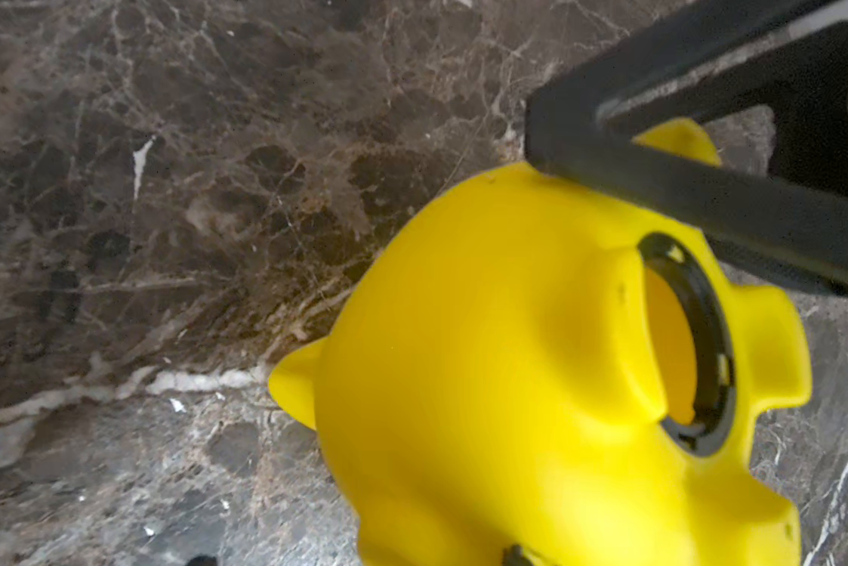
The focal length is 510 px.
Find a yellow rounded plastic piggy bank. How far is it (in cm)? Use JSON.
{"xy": [536, 385], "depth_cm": 9.1}
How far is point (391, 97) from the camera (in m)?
0.188
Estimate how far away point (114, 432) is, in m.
0.143
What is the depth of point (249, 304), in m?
0.162
